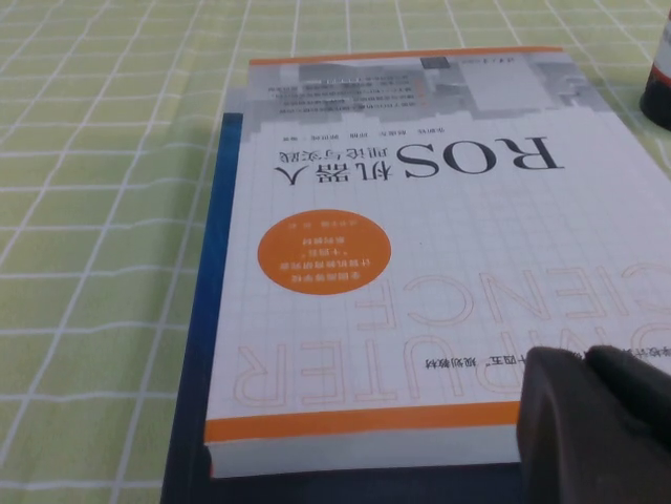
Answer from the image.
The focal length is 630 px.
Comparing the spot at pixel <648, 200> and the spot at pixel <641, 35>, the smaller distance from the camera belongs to the spot at pixel <648, 200>.
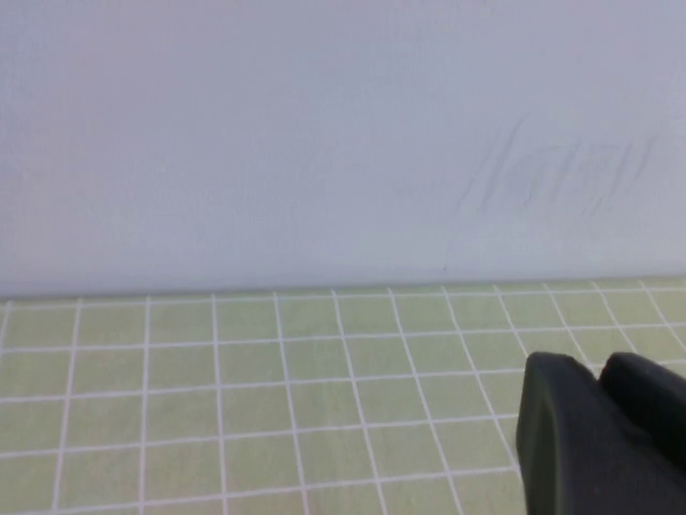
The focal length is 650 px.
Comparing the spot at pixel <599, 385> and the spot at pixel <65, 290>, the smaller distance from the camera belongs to the spot at pixel <599, 385>.
